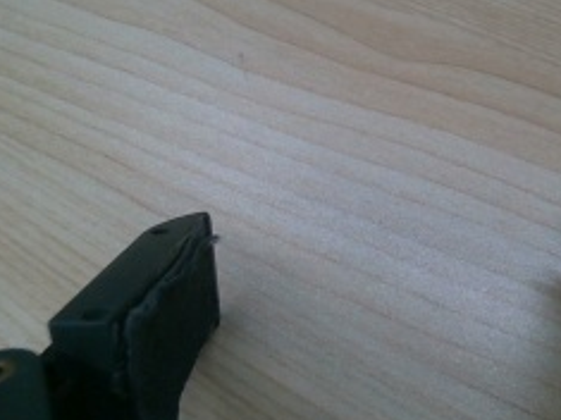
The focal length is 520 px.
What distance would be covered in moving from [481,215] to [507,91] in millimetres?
38

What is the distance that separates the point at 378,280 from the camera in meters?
0.11

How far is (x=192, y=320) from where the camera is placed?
0.08 metres

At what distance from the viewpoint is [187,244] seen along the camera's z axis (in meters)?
0.08

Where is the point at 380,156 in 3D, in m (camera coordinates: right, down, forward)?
(0.025, -0.013, 0.125)

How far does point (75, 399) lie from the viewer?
2.62 inches

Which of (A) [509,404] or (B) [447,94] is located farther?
(B) [447,94]

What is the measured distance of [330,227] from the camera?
0.12 meters

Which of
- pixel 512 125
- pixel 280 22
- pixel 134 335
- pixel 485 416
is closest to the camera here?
pixel 134 335

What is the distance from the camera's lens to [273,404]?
0.10 m

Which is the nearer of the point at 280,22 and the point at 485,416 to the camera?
the point at 485,416

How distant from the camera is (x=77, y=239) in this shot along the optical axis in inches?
4.95

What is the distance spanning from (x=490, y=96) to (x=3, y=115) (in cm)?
12.6

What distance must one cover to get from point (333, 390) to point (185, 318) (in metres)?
0.04

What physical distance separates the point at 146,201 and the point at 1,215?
0.03m

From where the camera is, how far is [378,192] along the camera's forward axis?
0.12 meters

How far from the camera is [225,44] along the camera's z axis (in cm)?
14.8

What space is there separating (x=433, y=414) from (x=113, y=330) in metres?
0.07

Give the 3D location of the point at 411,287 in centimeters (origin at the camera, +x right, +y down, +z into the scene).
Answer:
(2.9, 1.7, 11.0)

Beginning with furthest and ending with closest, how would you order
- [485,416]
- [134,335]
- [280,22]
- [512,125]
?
[280,22]
[512,125]
[485,416]
[134,335]

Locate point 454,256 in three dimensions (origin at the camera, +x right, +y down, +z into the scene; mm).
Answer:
(39, 10, 112)

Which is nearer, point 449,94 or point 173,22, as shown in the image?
point 449,94

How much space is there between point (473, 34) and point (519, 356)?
8.9 centimetres
